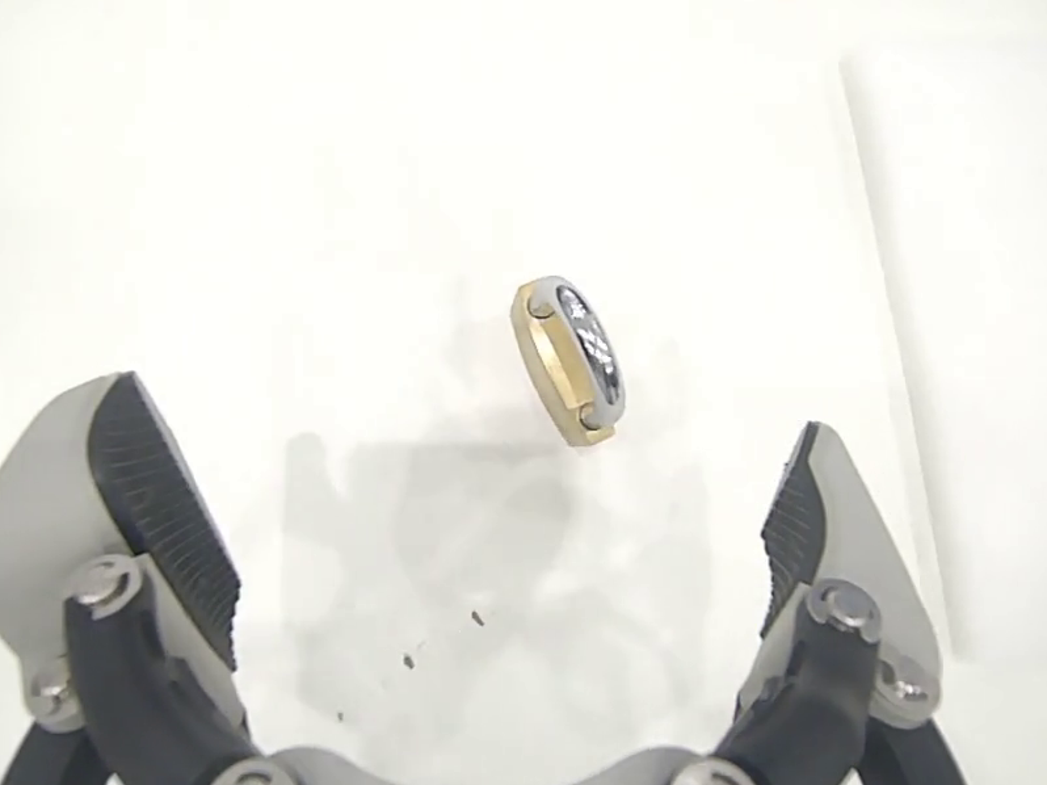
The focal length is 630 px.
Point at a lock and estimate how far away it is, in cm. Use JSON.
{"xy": [572, 364], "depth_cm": 16.0}
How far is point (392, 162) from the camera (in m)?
0.196
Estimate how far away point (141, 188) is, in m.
0.192
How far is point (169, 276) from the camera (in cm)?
19.0
